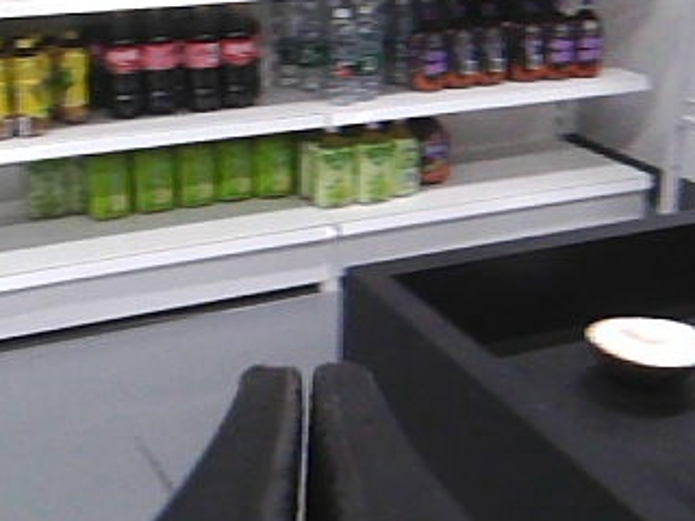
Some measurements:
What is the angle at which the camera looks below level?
23 deg.

